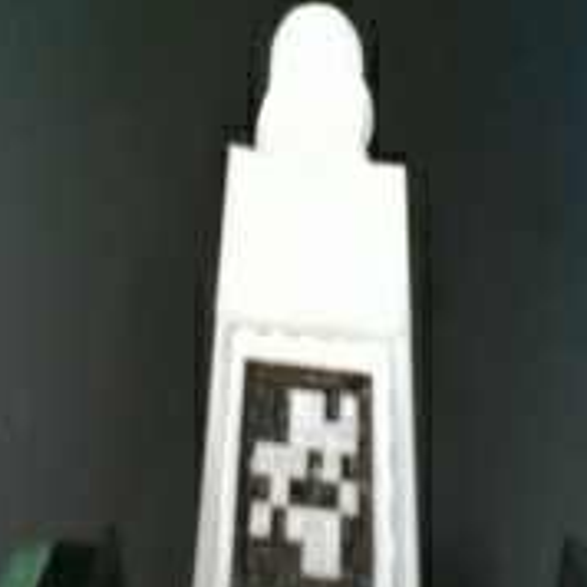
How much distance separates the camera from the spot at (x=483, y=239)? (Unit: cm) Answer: 12.1 cm
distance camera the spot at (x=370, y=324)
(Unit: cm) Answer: 8.1 cm
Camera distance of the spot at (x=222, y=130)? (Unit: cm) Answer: 12.7 cm
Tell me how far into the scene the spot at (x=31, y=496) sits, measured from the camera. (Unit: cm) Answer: 10.1 cm
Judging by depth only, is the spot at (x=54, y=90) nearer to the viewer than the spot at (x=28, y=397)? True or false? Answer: False
